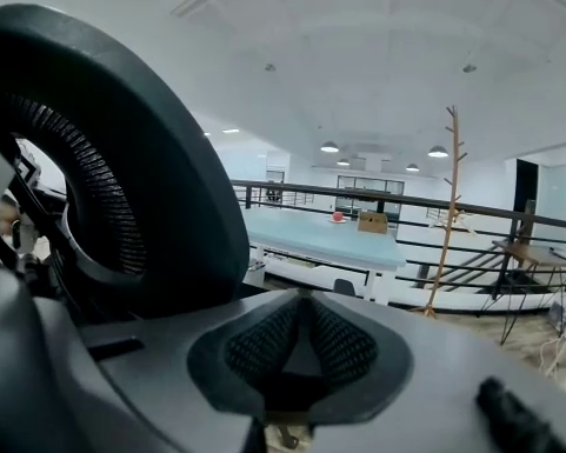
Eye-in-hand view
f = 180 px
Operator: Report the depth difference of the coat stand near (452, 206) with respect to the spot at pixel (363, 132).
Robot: -484 centimetres
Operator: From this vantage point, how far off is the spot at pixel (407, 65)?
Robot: 217 centimetres
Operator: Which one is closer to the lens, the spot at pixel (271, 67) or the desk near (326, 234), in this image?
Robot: the desk near (326, 234)
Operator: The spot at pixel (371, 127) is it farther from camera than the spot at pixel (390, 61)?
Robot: yes
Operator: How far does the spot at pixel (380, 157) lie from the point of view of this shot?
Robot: 674 centimetres
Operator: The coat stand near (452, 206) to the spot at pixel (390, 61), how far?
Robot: 352 centimetres
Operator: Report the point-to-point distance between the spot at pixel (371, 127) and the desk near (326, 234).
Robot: 623 centimetres
